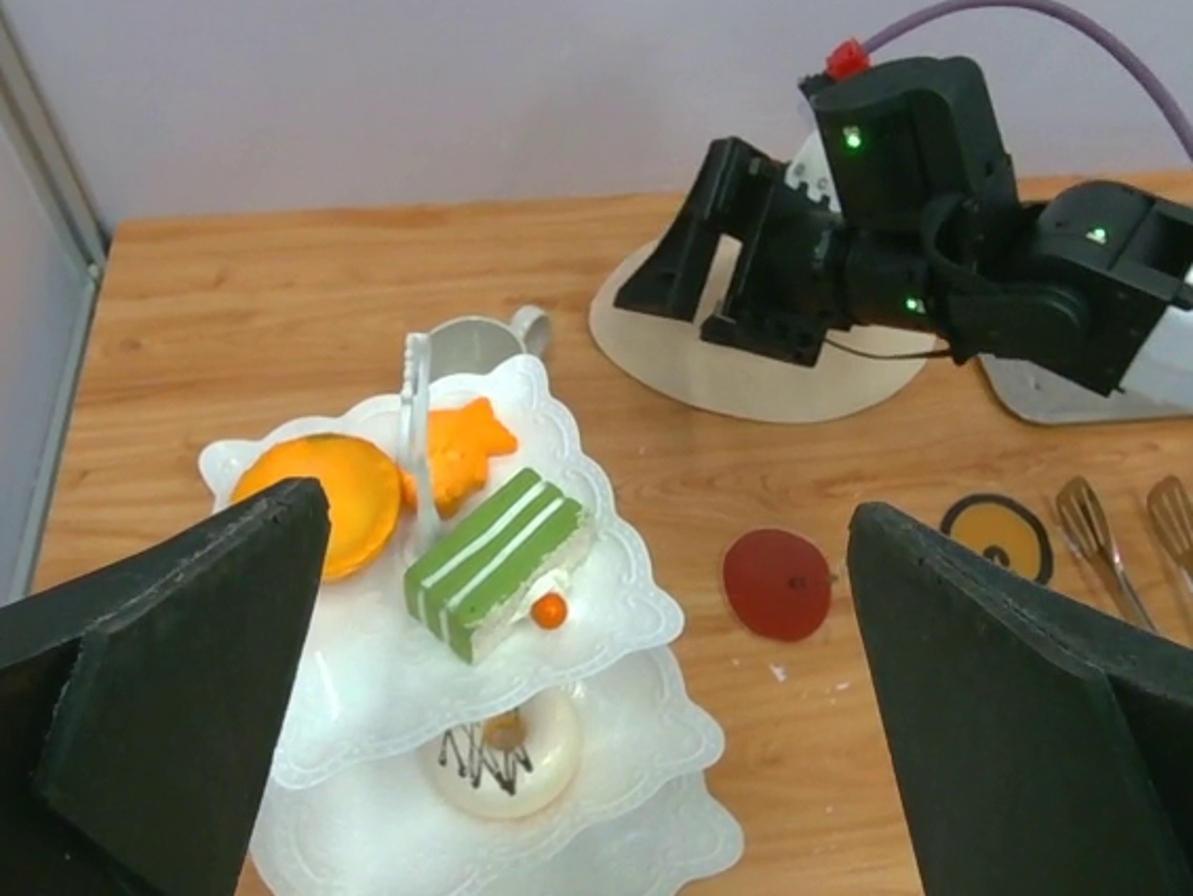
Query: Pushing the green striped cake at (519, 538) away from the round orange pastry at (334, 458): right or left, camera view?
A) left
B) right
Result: B
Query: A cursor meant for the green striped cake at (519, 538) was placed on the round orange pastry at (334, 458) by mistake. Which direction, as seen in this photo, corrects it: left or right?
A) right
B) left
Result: A
